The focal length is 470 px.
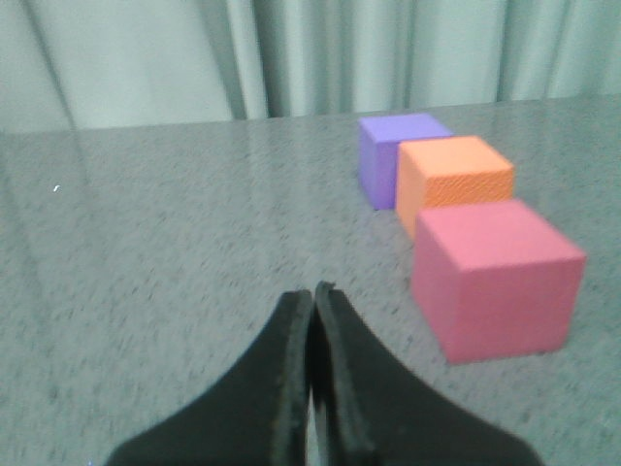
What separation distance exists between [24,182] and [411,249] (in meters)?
0.373

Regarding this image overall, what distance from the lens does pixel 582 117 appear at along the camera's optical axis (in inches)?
22.51

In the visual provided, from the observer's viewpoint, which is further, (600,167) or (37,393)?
(600,167)

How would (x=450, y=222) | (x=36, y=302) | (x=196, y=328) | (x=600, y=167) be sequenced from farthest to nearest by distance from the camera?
(x=600, y=167) → (x=36, y=302) → (x=196, y=328) → (x=450, y=222)

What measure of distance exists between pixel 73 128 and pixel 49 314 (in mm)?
382

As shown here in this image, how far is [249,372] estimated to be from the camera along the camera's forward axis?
0.079 m

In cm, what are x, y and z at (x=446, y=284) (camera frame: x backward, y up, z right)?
(-23.1, -3.6, 6.6)

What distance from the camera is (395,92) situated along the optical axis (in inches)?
25.52

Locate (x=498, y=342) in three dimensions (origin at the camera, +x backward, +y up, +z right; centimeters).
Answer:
(-23.4, -6.4, 9.1)

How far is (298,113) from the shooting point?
0.633 m

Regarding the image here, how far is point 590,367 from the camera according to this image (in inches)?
9.19

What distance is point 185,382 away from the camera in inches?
9.28

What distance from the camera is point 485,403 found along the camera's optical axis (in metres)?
0.217

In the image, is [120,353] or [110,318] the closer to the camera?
[120,353]

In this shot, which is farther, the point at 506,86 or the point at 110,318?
the point at 506,86

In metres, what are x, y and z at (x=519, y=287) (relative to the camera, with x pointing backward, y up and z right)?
(-0.220, -0.035, 0.096)

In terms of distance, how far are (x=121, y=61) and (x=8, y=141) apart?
16.4cm

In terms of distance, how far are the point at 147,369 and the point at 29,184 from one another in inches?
11.75

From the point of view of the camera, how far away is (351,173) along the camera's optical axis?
45.4cm

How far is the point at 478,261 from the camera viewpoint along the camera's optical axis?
0.707 feet

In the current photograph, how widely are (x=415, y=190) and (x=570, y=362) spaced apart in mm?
138

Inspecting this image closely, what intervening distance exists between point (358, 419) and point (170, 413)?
18.2cm

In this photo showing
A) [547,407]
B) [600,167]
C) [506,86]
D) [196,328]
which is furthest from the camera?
[506,86]
